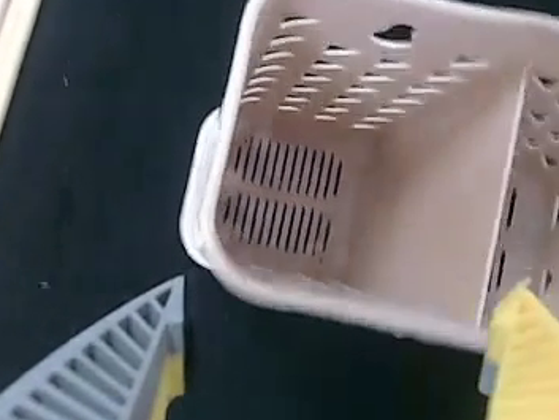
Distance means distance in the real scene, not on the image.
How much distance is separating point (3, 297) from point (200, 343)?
84 millimetres

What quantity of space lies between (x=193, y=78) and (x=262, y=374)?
0.131m

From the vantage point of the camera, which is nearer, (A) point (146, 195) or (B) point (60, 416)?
(B) point (60, 416)

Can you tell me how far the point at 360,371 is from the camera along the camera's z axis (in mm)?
318

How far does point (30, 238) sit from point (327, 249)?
0.126m

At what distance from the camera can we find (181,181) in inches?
12.11

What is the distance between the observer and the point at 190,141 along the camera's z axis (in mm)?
309

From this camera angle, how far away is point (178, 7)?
1.020 ft

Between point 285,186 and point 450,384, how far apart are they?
11.3cm

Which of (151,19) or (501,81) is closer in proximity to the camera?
(501,81)

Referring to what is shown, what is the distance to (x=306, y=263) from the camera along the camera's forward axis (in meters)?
0.313

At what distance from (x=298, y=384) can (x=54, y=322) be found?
0.107m

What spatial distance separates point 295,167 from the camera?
313mm

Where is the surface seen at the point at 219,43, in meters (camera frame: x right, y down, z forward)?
(-0.026, -0.073, 0.314)

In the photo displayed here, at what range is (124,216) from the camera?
0.303 metres

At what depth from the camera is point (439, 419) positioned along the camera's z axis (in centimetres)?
32.3

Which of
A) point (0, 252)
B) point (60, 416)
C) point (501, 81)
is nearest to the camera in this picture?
point (60, 416)

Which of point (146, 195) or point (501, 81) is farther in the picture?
point (146, 195)

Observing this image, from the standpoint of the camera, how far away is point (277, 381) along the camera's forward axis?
311mm

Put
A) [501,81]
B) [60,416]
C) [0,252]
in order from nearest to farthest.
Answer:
[60,416]
[501,81]
[0,252]

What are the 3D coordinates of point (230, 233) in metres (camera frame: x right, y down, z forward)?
(-0.021, 0.010, 0.307)

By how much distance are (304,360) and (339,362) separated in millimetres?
15

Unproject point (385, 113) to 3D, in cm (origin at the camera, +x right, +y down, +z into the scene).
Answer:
(4.0, -3.6, 27.1)
